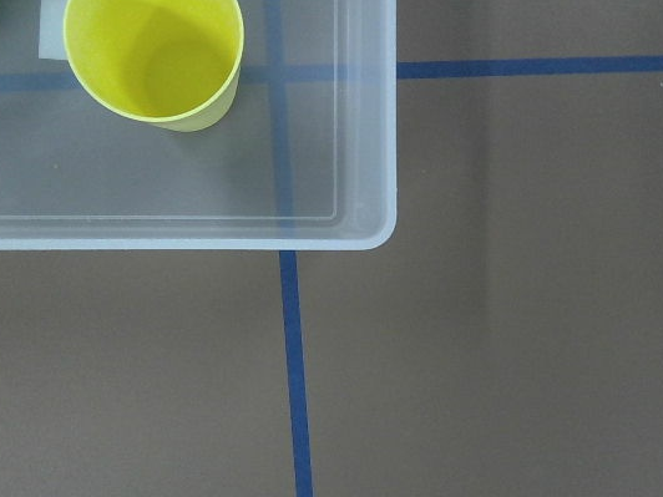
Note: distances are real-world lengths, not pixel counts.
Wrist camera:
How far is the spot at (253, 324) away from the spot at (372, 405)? About 8.7 cm apart.
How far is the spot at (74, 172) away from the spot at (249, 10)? About 13.7 cm apart.
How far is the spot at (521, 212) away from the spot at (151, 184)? About 22.2 cm apart.
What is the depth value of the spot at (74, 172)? The depth is 33.2 cm.
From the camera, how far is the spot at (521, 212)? About 35.6 cm from the camera.
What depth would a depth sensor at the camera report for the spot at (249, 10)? 33.9 cm from the camera.
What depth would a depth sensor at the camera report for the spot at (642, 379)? It's about 36.6 cm away.
